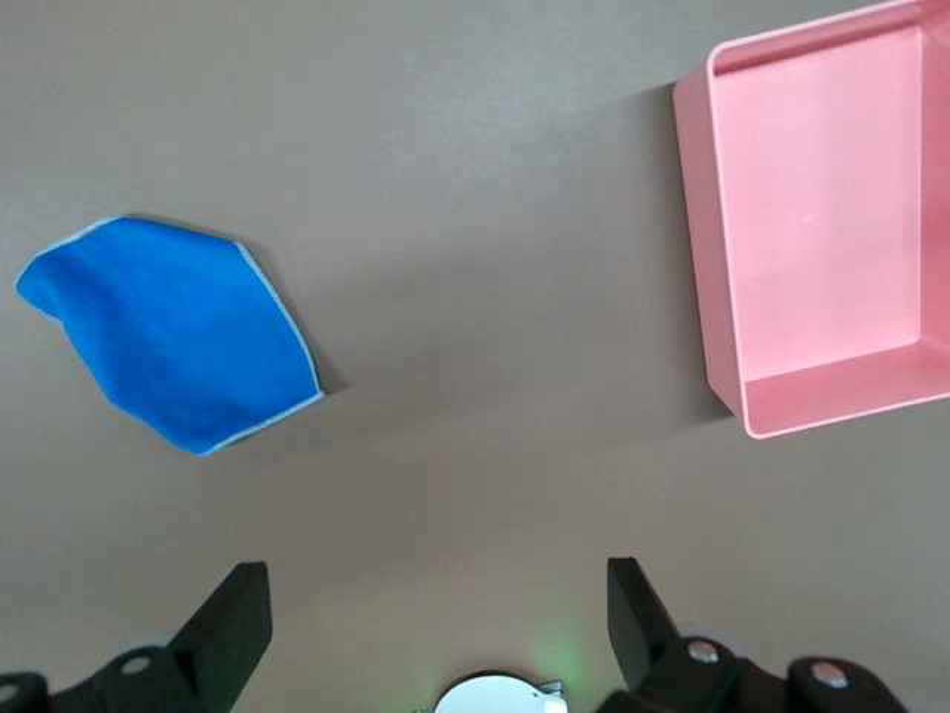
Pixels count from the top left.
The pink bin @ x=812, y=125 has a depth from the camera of 52 centimeters.
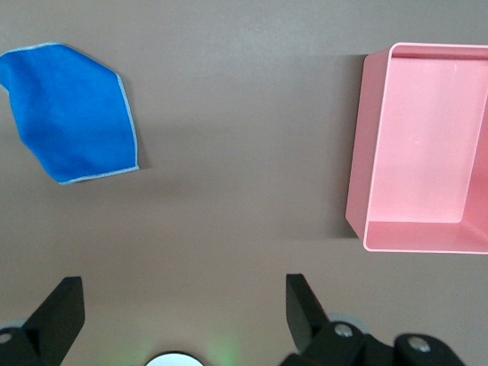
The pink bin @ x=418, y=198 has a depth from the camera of 64 centimeters.
